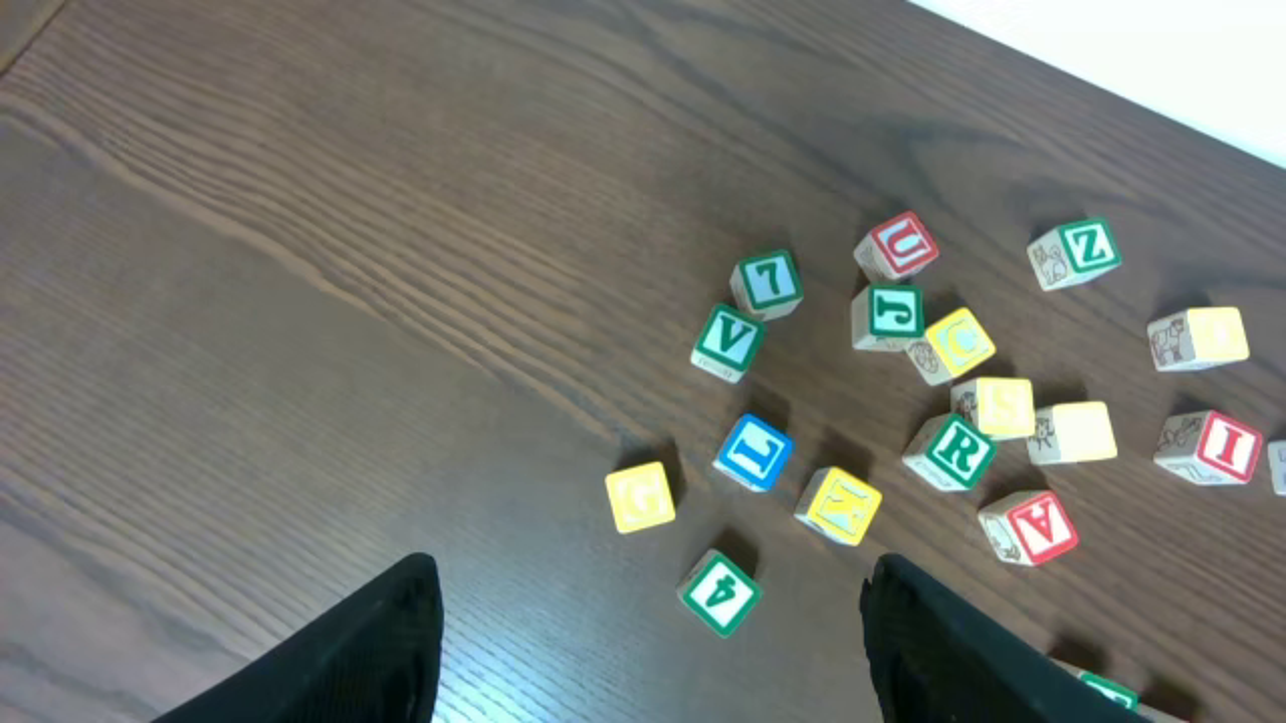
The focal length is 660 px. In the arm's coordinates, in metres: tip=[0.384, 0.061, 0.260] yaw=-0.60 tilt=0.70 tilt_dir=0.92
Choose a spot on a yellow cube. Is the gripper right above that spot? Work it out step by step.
Yellow cube: pixel (639, 501)
Spot straight below the gripper: (623, 542)
Offset right in the image ~ 0.008 m
Offset up in the image ~ 0.021 m
Image right, in the arm's axes = (cos(yaw), sin(yaw)) = (cos(-0.60), sin(-0.60)) = (0.825, -0.565)
Image up, in the arm's axes = (-sin(yaw), cos(yaw)) = (0.565, 0.825)
Move = offset right * image right + offset up * image up = 0.008 * (0.825, -0.565) + 0.021 * (0.565, 0.825) = (0.018, 0.013) m
Target = tip + move = (0.384, 0.061) + (0.018, 0.013) = (0.402, 0.074) m
Length of the move = sqrt(0.018**2 + 0.013**2) = 0.022 m
Lined up (within 0.02 m)? 0.022 >= 0.02, so no
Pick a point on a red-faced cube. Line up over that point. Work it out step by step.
Red-faced cube: pixel (1025, 521)
Spot straight below the gripper: (623, 542)
Offset right in the image ~ 0.205 m
Offset up in the image ~ 0.012 m
Image right, in the arm's axes = (cos(yaw), sin(yaw)) = (cos(-0.60), sin(-0.60)) = (0.825, -0.565)
Image up, in the arm's axes = (-sin(yaw), cos(yaw)) = (0.565, 0.825)
Move = offset right * image right + offset up * image up = 0.205 * (0.825, -0.565) + 0.012 * (0.565, 0.825) = (0.176, -0.106) m
Target = tip + move = (0.384, 0.061) + (0.176, -0.106) = (0.560, -0.045) m
Length of the move = sqrt(0.176**2 + (-0.106)**2) = 0.205 m
Already lined up (within 0.02 m)? 0.205 >= 0.02, so no
